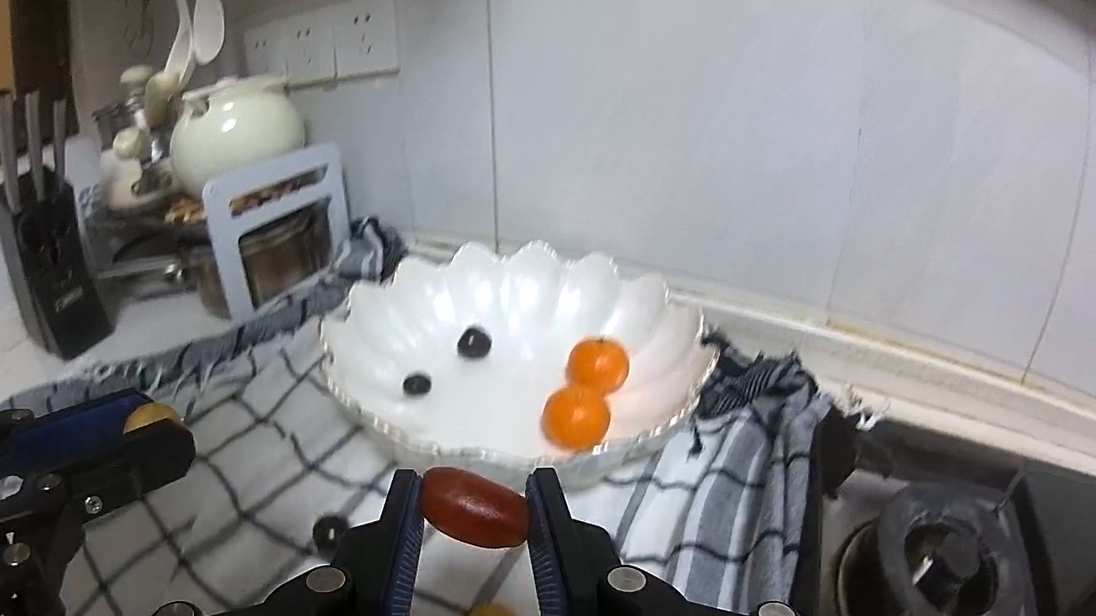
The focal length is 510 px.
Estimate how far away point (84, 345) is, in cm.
49.0
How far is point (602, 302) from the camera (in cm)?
44.5
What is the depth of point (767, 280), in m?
0.399
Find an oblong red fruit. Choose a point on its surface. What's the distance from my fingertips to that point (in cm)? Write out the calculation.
Where the fingertips would meet: at (478, 486), depth: about 12.9 cm
Oblong red fruit: at (477, 505), depth: about 11.1 cm
Forward = object depth - fingertip depth = 11.1 - 12.9 = -1.8 cm
Right of the fingertips: about 0.0 cm
Down from the fingertips: about 0.0 cm
Distance = sqrt(forward^2 + right^2 + down^2) = sqrt((-1.8)^2 + 0.0^2 + 0.0^2) = 1.8 cm
